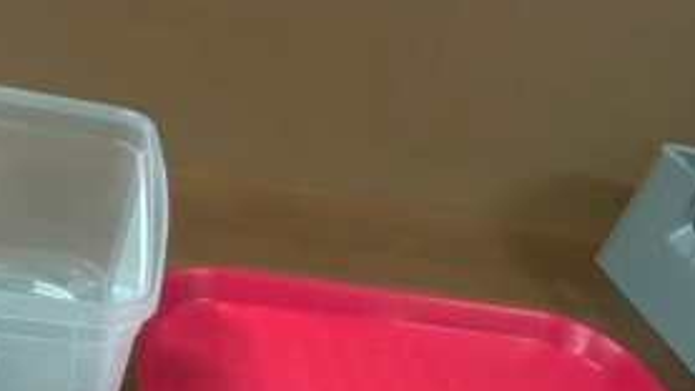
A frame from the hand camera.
1. How far from the camera would you say the point at (580,106) is? In centimetres, please. Round it. Just the number.
67
2. How far from the camera would you say the point at (299,41) is? In centimetres, please. Round it. Just the number.
59
3. How far from the camera would you say the point at (535,286) is? In centimetres, please. Round it. Just the number.
60
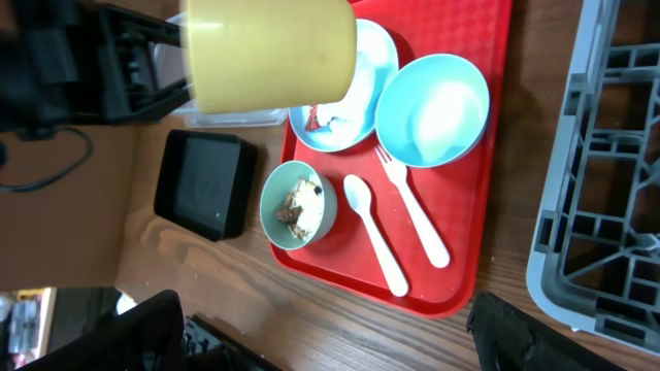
4. How far from the camera would you say the point at (403,331) is? In centimetres, please. Round it. Just the number.
38
5. How far from the camera would you say the point at (614,188) is? In centimetres, please. Round it. Just the number.
28
6. How far from the camera would you say the point at (525,355) is? In centimetres, please. Round it. Just the number.
7
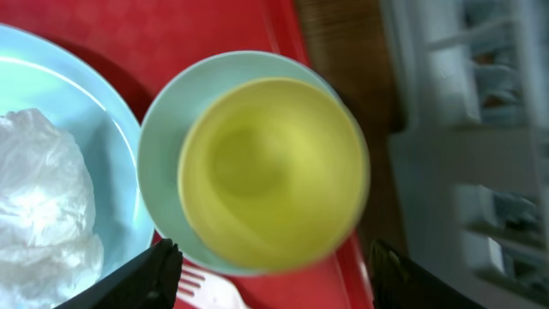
7. How far from the camera would you say the point at (431,117) is? In centimetres, please. Round it. Just the number.
18
8. How far from the camera would you say the point at (43,239) is? In centimetres, please. Round it. Just the number.
14
9. How far from the camera would you say the point at (280,247) is? In centimetres, please. Round it. Just the number.
12
